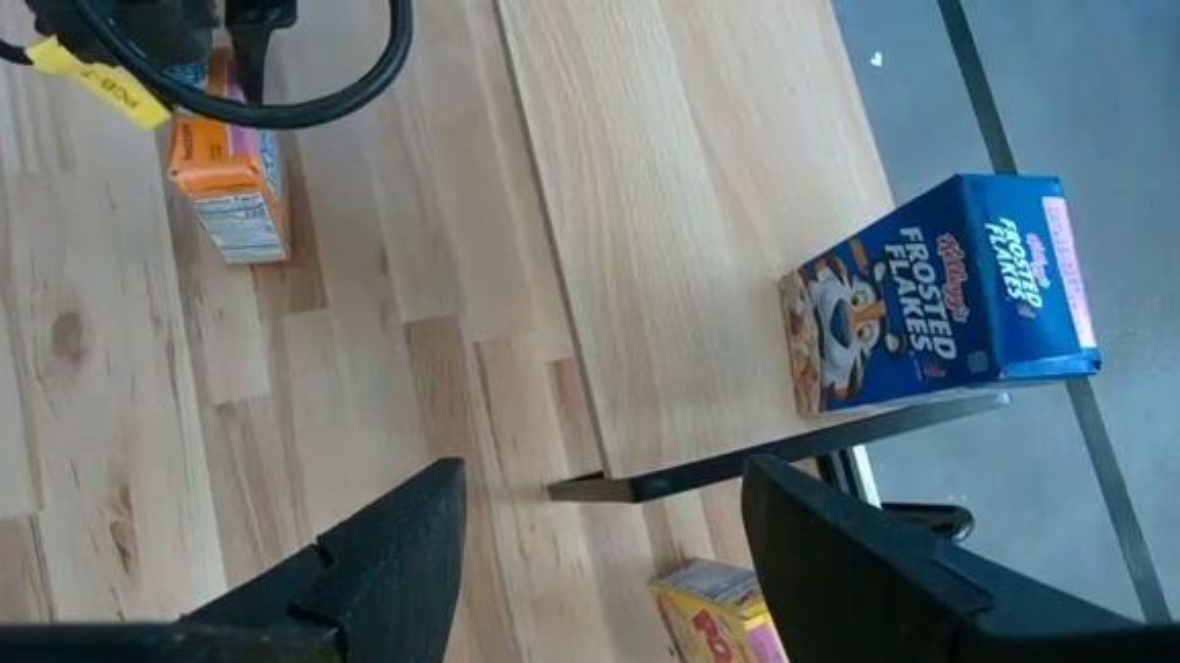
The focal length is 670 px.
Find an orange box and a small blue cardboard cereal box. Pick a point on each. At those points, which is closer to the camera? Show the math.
Orange box: pixel (225, 174), depth: about 32.1 cm
Small blue cardboard cereal box: pixel (935, 307), depth: about 24.3 cm
Compare the depths: 24.3 < 32.1
Closer to the camera: small blue cardboard cereal box
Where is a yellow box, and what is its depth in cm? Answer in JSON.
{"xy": [708, 596], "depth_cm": 37.1}
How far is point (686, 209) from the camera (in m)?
0.34
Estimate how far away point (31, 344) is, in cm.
39.6
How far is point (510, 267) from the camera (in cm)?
46.9
